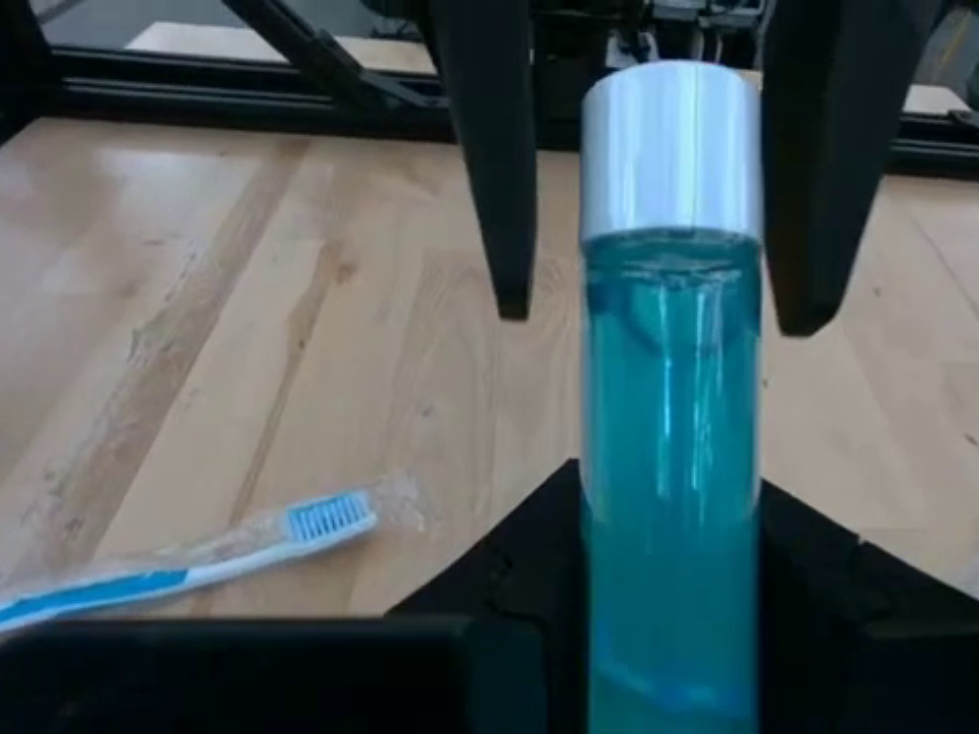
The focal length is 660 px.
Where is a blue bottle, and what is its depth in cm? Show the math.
Location: (672, 121)
Endpoints: (586, 397), (757, 397)
Size in pixels = 757 - 586 = 171 px
True size ≈ 1.9 cm
Distance = focal length * true size / size in pixels = 660 * 1.9 / 171 = 7.3 cm
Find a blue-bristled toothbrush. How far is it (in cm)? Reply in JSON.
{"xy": [290, 533], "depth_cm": 23.7}
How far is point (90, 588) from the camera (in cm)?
22.0
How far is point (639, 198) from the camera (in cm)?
7.3
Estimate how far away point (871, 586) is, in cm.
6.4
